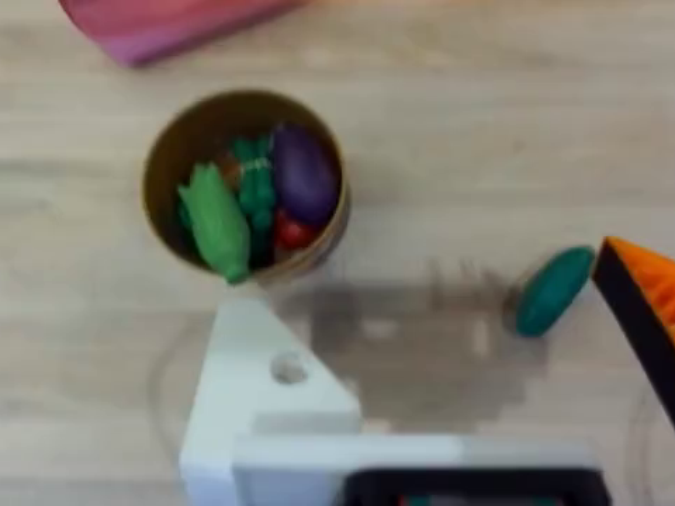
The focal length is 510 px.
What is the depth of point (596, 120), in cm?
48.1
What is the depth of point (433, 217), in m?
0.458
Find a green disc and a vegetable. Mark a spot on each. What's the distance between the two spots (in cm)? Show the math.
Green disc: at (557, 283), depth: about 40.9 cm
Vegetable: at (307, 182), depth: about 36.8 cm
Difference across the image: about 21.0 cm
Depth difference = 40.9 - 36.8 = 4.1 cm
Distance = sqrt(difference across the image^2 + depth difference^2) = sqrt(21.0^2 + 4.1^2) = 21.4 cm
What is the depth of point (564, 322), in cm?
43.0
